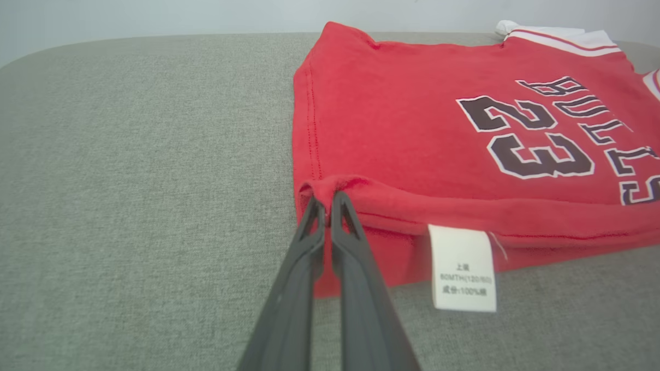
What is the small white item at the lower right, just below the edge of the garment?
A clothing label
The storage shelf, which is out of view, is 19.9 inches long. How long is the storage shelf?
19.9 inches
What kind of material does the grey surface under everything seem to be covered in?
Woven fabric
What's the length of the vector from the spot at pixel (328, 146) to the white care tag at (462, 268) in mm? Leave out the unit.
119
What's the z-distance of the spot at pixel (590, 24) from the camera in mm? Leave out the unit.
547
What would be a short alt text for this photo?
Gripper pinching a red Bulls jersey
